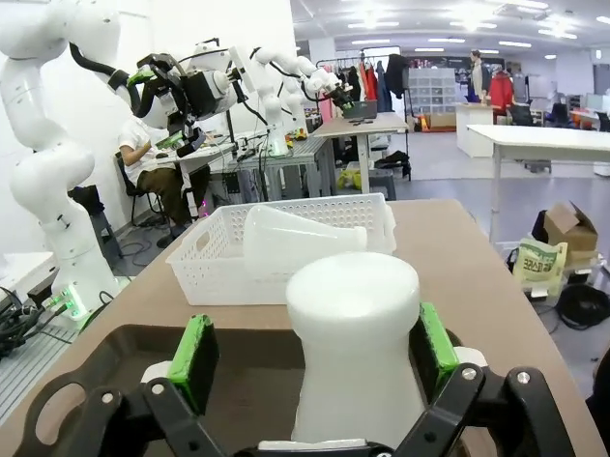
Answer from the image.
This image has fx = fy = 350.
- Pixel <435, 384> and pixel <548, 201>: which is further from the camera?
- Pixel <548, 201>
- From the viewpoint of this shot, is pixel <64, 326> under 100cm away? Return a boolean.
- True
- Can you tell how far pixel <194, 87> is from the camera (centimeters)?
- About 45.6cm
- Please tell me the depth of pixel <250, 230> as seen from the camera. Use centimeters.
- About 47.9cm
